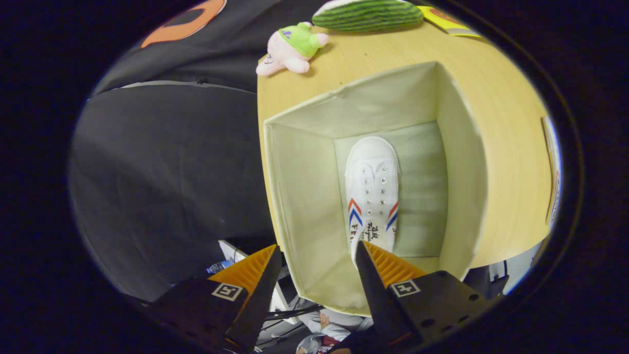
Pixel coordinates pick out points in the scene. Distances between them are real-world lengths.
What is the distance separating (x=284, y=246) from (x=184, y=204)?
695 mm

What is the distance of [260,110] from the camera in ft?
1.60

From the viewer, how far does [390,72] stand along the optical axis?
0.09m

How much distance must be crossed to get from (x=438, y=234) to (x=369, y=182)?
151mm

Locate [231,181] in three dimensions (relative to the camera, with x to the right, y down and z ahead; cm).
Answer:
(-41.8, 2.1, 77.8)

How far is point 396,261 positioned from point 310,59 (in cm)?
52.1

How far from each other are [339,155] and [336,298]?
259 mm

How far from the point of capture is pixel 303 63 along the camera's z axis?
1.039 ft

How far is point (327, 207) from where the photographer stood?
0.841 ft

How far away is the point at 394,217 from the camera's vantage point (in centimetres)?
22.7

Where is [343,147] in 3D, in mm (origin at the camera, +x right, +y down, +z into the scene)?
(51, -60, 291)

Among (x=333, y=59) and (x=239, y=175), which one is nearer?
(x=333, y=59)

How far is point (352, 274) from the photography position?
0.21 meters

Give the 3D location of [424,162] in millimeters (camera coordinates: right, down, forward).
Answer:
(165, -27, 216)

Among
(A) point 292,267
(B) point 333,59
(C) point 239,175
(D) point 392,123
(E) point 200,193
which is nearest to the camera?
(A) point 292,267

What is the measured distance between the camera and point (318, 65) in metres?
0.35

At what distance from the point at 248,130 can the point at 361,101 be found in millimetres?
803

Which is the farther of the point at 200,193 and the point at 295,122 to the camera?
the point at 200,193

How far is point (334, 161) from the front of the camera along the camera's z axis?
0.29 metres

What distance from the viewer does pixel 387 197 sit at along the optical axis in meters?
0.23

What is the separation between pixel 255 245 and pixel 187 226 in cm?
44.4

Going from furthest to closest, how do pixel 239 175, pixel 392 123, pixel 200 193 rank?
pixel 239 175
pixel 200 193
pixel 392 123

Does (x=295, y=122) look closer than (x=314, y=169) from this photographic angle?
Yes
